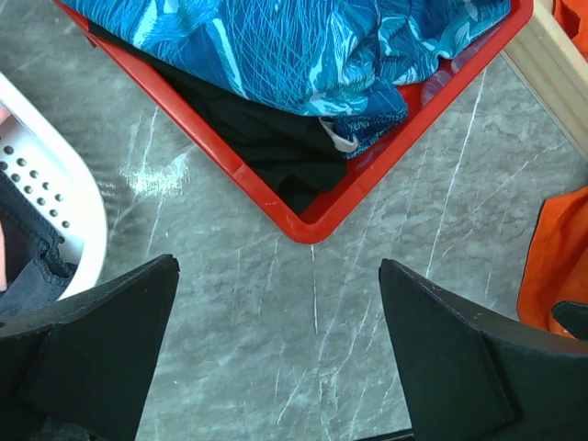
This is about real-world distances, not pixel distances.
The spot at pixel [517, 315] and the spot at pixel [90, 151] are 449 mm apart.
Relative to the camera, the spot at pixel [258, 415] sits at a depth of 315 mm.
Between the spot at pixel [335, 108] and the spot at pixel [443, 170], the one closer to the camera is the spot at pixel [335, 108].
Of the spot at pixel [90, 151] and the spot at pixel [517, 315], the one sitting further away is the spot at pixel [517, 315].
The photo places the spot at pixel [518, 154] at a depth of 393 mm.
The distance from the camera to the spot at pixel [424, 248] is 360 mm.
